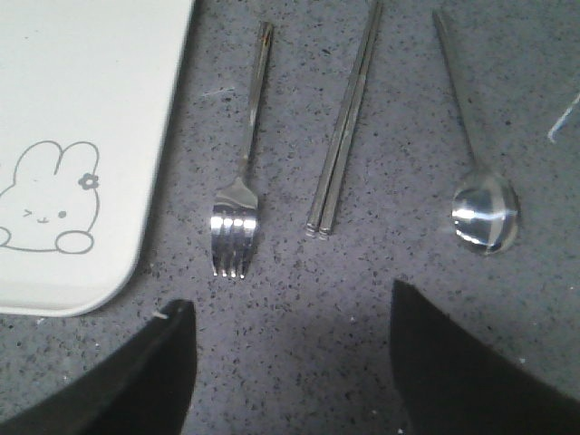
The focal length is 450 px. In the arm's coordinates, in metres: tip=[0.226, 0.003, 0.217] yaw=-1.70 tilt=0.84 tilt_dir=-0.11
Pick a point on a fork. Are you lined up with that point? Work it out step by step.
Fork: pixel (234, 215)
Where the gripper would land, going straight down: (304, 380)
Gap right in the picture ≈ -0.036 m
Gap up in the picture ≈ 0.084 m
Picture right, in the arm's axes = (cos(yaw), sin(yaw)) = (cos(-1.70), sin(-1.70)) = (-0.129, -0.992)
Picture up, in the arm's axes = (-sin(yaw), cos(yaw)) = (0.992, -0.129)
Move = gap right × picture right + gap up × picture up = -0.036 × (-0.129, -0.992) + 0.084 × (0.992, -0.129) = (0.088, 0.025) m
Target = tip + move = (0.226, 0.003) + (0.088, 0.025) = (0.314, 0.028) m
Distance to move = √(0.088² + 0.025²) = 0.091 m
Lined up (within 0.02 m)? 0.091 ≥ 0.02, so no
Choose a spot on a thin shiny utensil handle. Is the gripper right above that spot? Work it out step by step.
Thin shiny utensil handle: pixel (265, 35)
Where the gripper would land, going straight down: (304, 380)
Gap right in the picture ≈ -0.021 m
Gap up in the picture ≈ 0.223 m
Picture right, in the arm's axes = (cos(yaw), sin(yaw)) = (cos(-1.70), sin(-1.70)) = (-0.129, -0.992)
Picture up, in the arm's axes = (-sin(yaw), cos(yaw)) = (0.992, -0.129)
Move = gap right × picture right + gap up × picture up = -0.021 × (-0.129, -0.992) + 0.223 × (0.992, -0.129) = (0.224, -0.008) m
Target = tip + move = (0.226, 0.003) + (0.224, -0.008) = (0.450, -0.005) m
Distance to move = √(0.224² + (-0.008)²) = 0.224 m
Lined up (within 0.02 m)? 0.224 ≥ 0.02, so no
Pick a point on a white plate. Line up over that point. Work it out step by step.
White plate: pixel (89, 68)
Where the gripper would land, going straight down: (304, 380)
Gap right in the picture ≈ -0.137 m
Gap up in the picture ≈ 0.194 m
Picture right, in the arm's axes = (cos(yaw), sin(yaw)) = (cos(-1.70), sin(-1.70)) = (-0.129, -0.992)
Picture up, in the arm's axes = (-sin(yaw), cos(yaw)) = (0.992, -0.129)
Move = gap right × picture right + gap up × picture up = -0.137 × (-0.129, -0.992) + 0.194 × (0.992, -0.129) = (0.210, 0.111) m
Target = tip + move = (0.226, 0.003) + (0.210, 0.111) = (0.436, 0.114) m
Distance to move = √(0.210² + 0.111²) = 0.238 m
Lined up before moving (within 0.02 m)? 0.238 ≥ 0.02, so no
